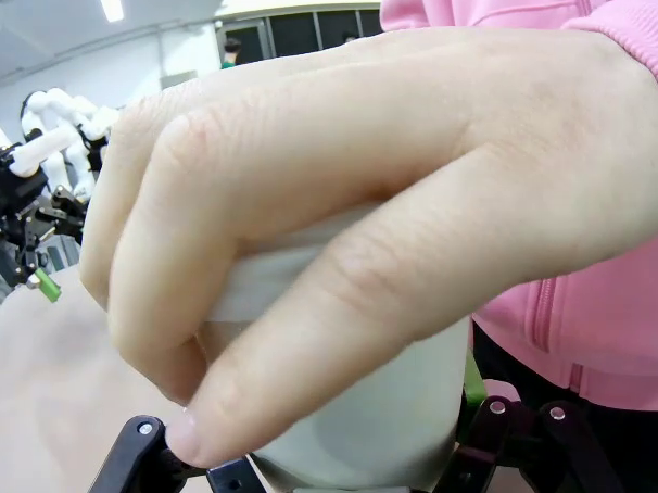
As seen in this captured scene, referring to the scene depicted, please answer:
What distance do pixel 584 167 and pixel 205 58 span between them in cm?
648.5

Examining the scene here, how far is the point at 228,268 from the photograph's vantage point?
67 millimetres

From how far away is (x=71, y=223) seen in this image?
42.3 cm

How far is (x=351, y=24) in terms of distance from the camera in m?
6.04

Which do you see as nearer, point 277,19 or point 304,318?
point 304,318

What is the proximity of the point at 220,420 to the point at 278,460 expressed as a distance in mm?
37

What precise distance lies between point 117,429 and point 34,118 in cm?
198.7

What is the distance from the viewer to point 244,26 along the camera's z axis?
5487 mm

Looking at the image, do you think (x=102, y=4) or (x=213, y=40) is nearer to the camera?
(x=102, y=4)

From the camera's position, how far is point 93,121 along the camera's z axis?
5.968 ft

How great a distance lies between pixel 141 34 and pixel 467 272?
6.56m

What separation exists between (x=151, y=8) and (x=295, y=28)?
8.236 feet

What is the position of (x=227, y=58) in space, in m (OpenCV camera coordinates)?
(-1.110, -2.069, 3.921)

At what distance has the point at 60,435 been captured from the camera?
28.3 cm

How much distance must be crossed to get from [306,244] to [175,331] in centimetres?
2.9

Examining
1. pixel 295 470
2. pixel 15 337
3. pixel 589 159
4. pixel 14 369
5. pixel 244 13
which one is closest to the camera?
pixel 589 159

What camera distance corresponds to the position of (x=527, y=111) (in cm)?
6.0

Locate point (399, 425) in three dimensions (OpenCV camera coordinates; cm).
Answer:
(1.6, 4.0, 8.1)

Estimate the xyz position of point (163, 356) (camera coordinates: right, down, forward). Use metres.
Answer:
(-0.032, 0.021, 0.071)

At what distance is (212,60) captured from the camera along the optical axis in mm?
5555

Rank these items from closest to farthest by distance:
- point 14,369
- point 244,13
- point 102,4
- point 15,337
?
point 14,369
point 15,337
point 102,4
point 244,13

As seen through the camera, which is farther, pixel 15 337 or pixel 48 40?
pixel 48 40

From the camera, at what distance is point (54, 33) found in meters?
3.36
